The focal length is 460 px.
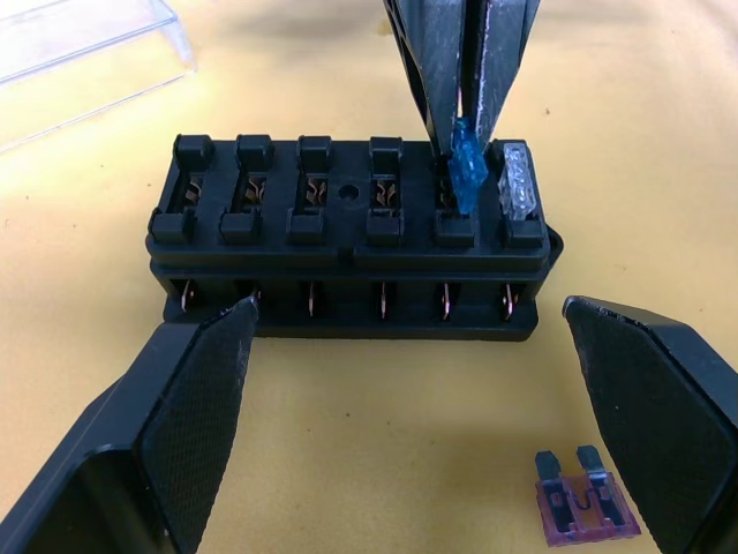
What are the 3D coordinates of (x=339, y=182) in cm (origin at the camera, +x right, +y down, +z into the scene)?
(-0.7, -2.2, 10.7)

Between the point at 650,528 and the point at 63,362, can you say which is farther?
the point at 63,362

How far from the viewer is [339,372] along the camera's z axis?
0.366ft

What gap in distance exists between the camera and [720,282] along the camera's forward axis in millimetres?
121

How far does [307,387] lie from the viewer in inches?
4.32

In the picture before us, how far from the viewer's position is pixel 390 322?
11.0cm

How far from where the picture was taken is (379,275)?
101 millimetres

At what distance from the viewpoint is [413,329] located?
0.358 feet

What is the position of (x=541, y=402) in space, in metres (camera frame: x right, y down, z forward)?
(0.040, 0.030, 0.106)

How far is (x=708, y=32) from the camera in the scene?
0.188 metres

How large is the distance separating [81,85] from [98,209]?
0.068m

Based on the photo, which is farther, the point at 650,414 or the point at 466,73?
the point at 466,73

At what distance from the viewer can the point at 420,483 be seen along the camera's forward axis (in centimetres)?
9.7

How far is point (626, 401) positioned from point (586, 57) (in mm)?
156

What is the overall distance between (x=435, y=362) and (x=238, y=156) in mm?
69

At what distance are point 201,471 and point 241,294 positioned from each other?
4.8cm

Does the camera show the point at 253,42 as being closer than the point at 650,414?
No

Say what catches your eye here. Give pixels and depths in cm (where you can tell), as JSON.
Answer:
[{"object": "grey fuse", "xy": [519, 184], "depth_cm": 10.0}, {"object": "blue fuse", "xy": [468, 179], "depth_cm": 9.3}, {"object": "clear cover", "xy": [82, 47]}]
